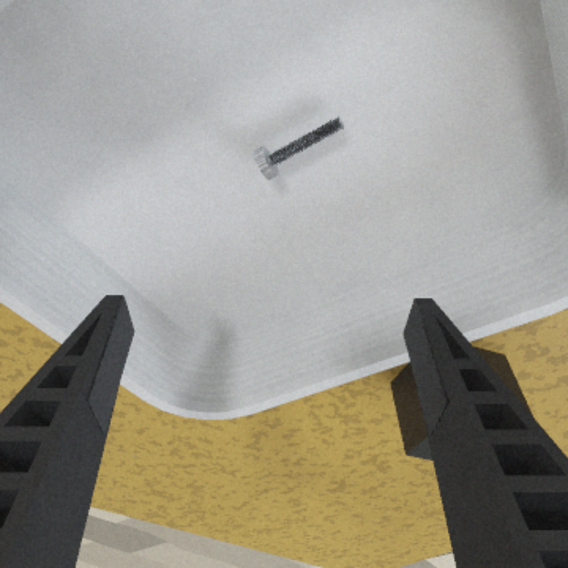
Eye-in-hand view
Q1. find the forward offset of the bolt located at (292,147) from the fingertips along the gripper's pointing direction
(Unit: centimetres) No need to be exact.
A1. approx. 4 centimetres

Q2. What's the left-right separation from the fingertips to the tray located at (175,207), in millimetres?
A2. left 31 millimetres

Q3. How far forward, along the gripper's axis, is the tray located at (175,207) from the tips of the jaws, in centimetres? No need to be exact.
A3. approx. 4 centimetres

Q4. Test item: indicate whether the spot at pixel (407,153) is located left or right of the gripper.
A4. right

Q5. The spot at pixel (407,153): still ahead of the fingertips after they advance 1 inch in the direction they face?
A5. yes

